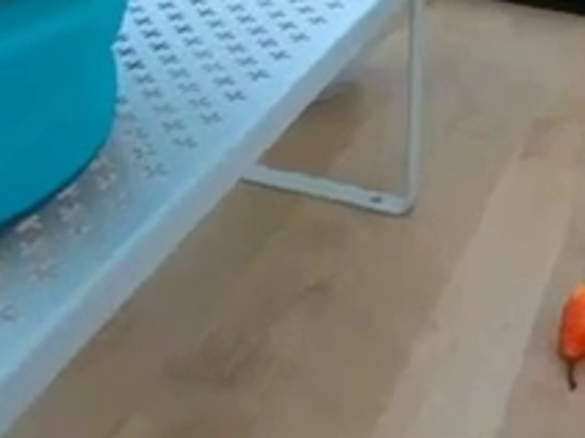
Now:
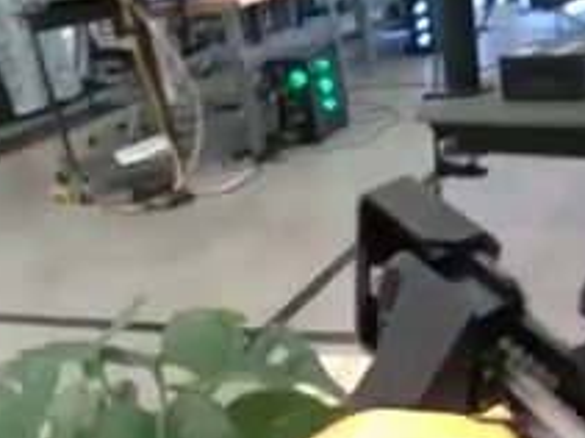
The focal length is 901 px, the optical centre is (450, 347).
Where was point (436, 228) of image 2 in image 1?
out of view
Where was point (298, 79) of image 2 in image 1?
out of view
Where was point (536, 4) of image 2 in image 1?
out of view
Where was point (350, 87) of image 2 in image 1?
out of view
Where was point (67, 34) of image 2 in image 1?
out of view
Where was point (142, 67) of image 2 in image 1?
out of view
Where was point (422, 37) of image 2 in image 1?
out of view
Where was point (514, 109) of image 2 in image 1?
out of view
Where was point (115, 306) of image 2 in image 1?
out of view
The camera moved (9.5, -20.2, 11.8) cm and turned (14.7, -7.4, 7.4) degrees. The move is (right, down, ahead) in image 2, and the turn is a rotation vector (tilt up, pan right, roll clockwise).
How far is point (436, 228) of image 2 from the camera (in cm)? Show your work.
In image 1: out of view, so can't triangulate
Depth ≈ 21.2 cm
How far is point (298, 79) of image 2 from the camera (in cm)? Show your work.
In image 1: out of view, so can't triangulate
Depth ≈ 478.3 cm
